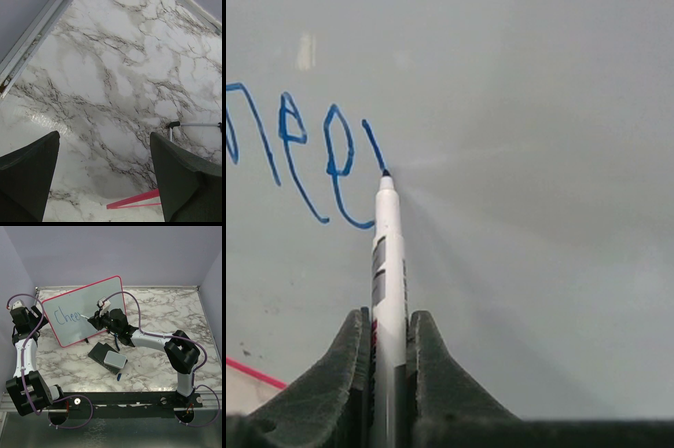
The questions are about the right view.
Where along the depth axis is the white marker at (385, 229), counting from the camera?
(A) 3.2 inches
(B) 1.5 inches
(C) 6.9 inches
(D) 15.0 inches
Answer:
C
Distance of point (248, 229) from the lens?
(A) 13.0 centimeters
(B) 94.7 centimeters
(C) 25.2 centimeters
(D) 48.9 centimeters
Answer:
C
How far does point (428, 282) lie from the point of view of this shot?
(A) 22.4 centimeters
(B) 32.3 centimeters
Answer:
A
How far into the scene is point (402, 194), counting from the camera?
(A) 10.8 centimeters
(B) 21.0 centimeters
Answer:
B
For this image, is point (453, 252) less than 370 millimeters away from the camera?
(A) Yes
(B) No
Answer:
A
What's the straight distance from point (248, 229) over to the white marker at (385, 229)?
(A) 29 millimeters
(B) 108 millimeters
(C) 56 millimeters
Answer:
B
